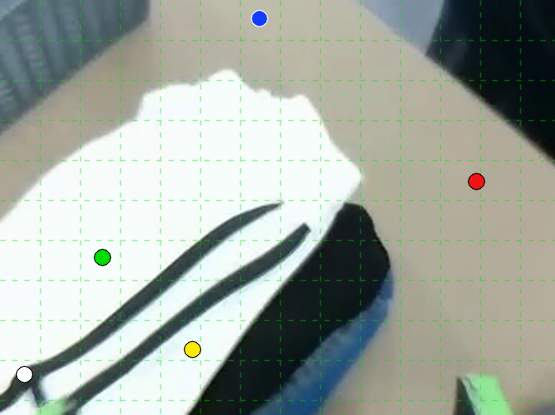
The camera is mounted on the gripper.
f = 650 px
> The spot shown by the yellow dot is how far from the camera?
33.3 centimetres
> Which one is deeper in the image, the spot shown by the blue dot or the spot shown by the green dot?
The spot shown by the blue dot
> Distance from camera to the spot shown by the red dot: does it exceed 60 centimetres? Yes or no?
No
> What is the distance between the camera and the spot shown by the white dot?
32.6 centimetres
